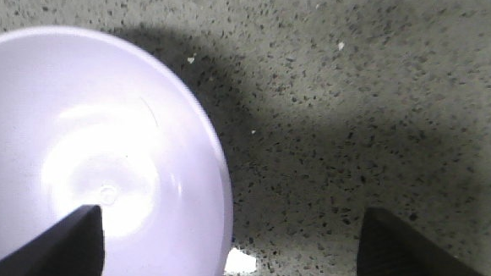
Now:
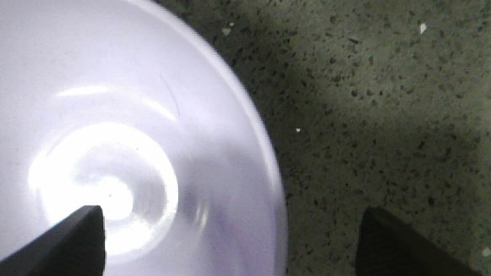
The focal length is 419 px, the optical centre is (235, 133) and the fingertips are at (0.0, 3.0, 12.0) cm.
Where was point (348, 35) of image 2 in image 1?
[285, 55]
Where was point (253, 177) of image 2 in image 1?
[211, 168]
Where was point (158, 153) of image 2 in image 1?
[143, 157]
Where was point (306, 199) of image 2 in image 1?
[264, 186]
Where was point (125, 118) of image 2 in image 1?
[115, 131]
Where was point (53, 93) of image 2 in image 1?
[58, 116]
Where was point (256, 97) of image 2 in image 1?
[218, 108]
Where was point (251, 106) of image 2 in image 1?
[203, 114]
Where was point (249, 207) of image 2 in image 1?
[211, 192]
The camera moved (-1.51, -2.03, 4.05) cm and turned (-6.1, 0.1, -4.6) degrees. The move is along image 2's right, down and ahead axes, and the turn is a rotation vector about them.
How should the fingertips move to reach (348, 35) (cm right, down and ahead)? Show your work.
Match in image 1: (285, 55)
Lens distortion: small
Without the rotation = (285, 55) rotated by (6.1, -0.1, 4.6) degrees = (294, 12)
Parallax in x = 294 - 348 = -54 px
Pixels from centre = 294 - 235 = 59 px
Depth = (focal length × move right - pixels from centre × move ahead) / parallax = (419 × (-1.51) - 59 × 4.05) / (-54) = (-632.69 - 238.95) / (-54) = -871.64 / (-54) = 16.1 cm
Right of the camera = (x - centre x) × depth / focal length = (348 - 235) × 16.1 / 419 = 4.3 cm
Down from the camera = (y - centre y) × depth / focal length = (35 - 133) × 16.1 / 419 = -3.8 cm
Offset = (right, down, depth) - fingertips = (4.3, -3.8, 16.1) - (0.0, 3.0, 12.0) = (4.3, -6.8, 4.1) cm
Between the fingers? no
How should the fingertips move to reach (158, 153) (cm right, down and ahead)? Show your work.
Match in image 1: (143, 157)
Lens distortion: small
Without the rotation = (143, 157) rotated by (6.1, -0.1, 4.6) degrees = (142, 105)
Parallax in y = 105 - 153 = -48 px
Pixels from centre = 105 - 133 = -28 px
Depth = (focal length × move down - pixels from centre × move ahead) / parallax = (419 × (-2.03) - (-28) × 4.05) / (-48) = (-850.57 - (-113.4)) / (-48) = -737.17 / (-48) = 15.4 cm
Right of the camera = (x - centre x) × depth / focal length = (158 - 235) × 15.4 / 419 = -2.8 cm
Down from the camera = (y - centre y) × depth / focal length = (153 - 133) × 15.4 / 419 = 0.7 cm
Offset = (right, down, depth) - fingertips = (-2.8, 0.7, 15.4) - (0.0, 3.0, 12.0) = (-2.8, -2.3, 3.4) cm
Between the fingers? no
